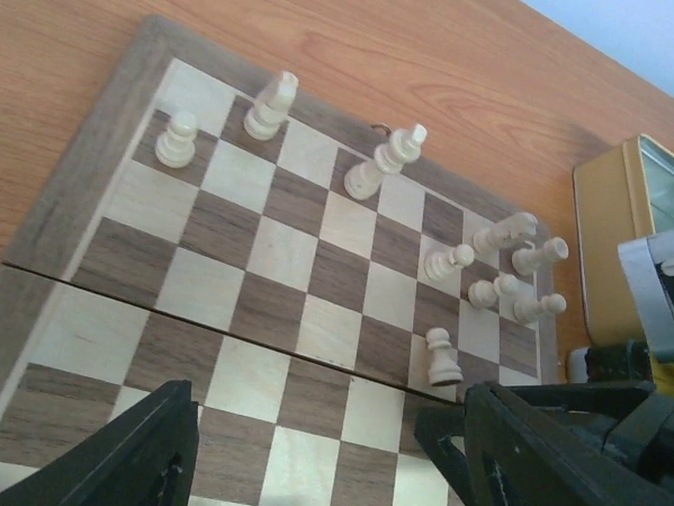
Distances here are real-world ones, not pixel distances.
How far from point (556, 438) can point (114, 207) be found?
170 millimetres

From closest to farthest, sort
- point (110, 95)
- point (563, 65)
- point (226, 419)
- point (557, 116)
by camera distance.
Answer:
point (226, 419), point (110, 95), point (557, 116), point (563, 65)

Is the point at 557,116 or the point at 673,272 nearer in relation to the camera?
the point at 673,272

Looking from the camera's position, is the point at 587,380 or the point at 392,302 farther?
the point at 587,380

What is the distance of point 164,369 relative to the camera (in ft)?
0.540

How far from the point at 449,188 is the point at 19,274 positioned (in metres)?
0.229

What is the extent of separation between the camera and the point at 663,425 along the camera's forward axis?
0.140 metres

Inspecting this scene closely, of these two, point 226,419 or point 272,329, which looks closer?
point 226,419

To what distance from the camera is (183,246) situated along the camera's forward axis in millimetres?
184

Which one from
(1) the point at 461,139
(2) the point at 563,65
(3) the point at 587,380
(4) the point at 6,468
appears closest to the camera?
(4) the point at 6,468

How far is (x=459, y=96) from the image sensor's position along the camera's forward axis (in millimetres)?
362

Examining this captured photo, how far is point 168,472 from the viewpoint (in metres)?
0.081

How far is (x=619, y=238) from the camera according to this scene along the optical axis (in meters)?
0.345

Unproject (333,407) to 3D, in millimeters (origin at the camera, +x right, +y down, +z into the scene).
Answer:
(-2, 67, 193)

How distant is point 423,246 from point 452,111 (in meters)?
0.153

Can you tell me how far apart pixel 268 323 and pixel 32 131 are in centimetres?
13.7

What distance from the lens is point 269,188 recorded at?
0.702ft

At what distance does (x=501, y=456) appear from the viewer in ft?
0.254

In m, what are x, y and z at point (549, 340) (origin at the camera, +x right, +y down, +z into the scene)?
(0.133, 0.055, 0.278)

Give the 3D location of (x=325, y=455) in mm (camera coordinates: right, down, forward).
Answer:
(-5, 85, 184)

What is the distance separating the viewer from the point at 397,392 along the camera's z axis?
21.1 cm

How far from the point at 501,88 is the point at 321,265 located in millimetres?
287

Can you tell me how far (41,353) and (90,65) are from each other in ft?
0.483
